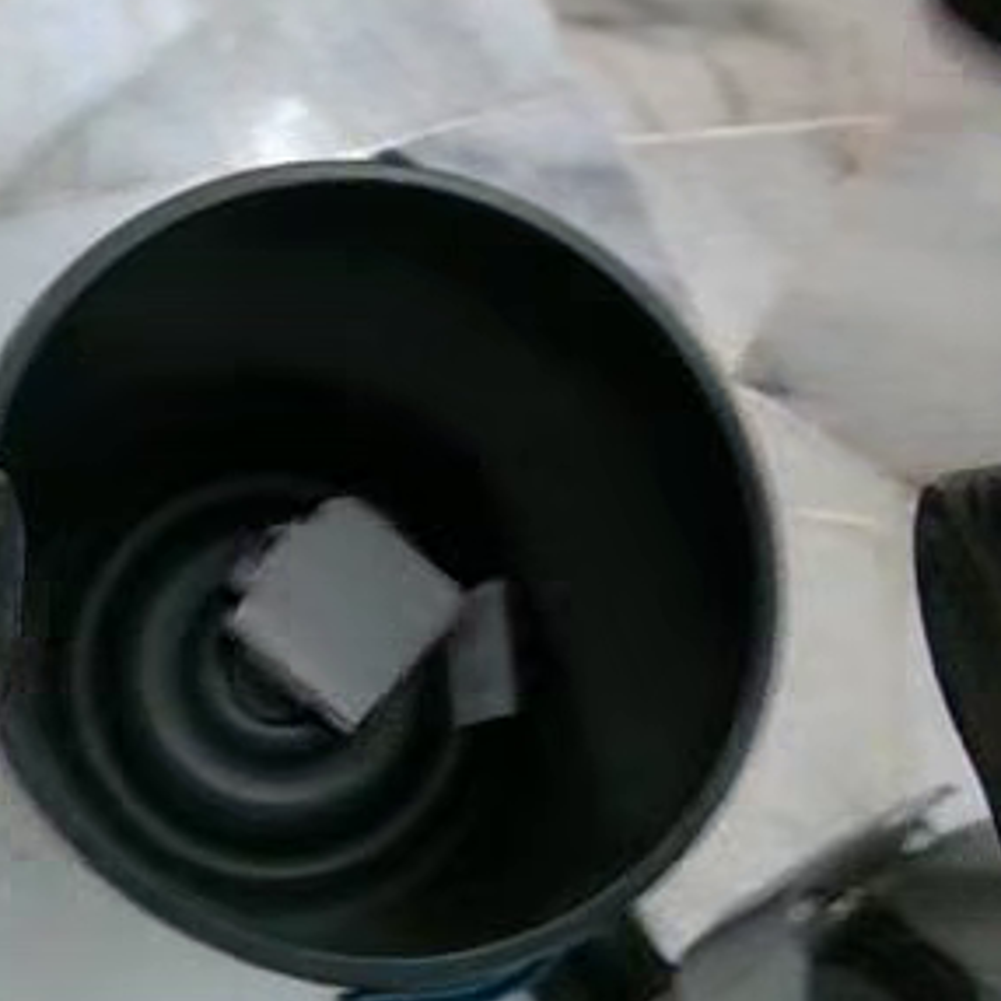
Estimate the pale grey square trash scrap at pixel <348, 610>'s real width, not how big it looks in the image. (Unit: centimeters) Just the number.
Answer:
9.8
